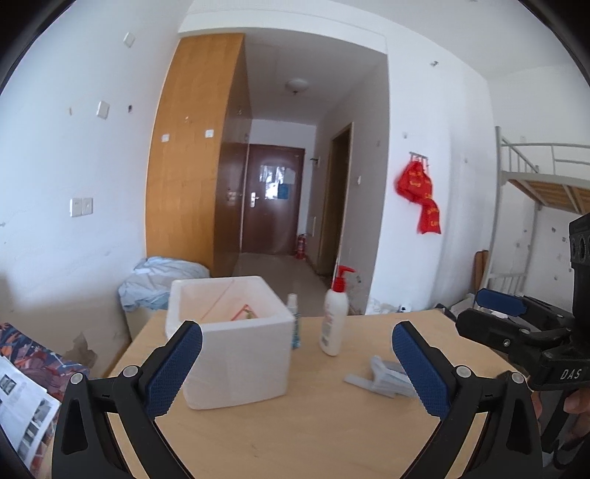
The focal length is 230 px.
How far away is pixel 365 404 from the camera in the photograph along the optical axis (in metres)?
0.325

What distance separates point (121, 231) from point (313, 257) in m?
2.848

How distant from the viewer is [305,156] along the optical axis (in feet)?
12.786

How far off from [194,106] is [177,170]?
522 millimetres

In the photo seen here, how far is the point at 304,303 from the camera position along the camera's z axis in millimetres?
2411

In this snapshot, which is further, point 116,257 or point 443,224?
point 443,224

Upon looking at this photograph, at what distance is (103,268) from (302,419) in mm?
1322

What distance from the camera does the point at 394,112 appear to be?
144.8 cm

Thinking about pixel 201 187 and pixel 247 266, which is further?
pixel 247 266

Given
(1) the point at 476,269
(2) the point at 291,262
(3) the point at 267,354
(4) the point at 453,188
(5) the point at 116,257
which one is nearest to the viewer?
(3) the point at 267,354

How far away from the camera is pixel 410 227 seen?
5.643 feet

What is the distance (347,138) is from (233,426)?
287.9cm

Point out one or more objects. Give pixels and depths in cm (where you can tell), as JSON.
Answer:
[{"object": "cloth-covered bin", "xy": [162, 284], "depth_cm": 124.7}, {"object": "red-printed packet", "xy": [245, 315]}, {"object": "wooden table", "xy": [295, 435], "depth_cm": 26.0}, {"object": "small blue spray bottle", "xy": [293, 319]}, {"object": "white foam box", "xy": [236, 332], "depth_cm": 26.8}, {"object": "pale grey-blue soft pack", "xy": [385, 376], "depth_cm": 33.1}]

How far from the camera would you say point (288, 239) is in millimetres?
4245

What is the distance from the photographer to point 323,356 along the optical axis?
1.518ft

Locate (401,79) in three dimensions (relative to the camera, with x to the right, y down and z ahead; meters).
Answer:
(0.915, -1.546, 1.367)

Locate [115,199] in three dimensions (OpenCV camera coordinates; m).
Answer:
(-1.104, -0.350, 1.030)

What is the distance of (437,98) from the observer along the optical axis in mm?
1442
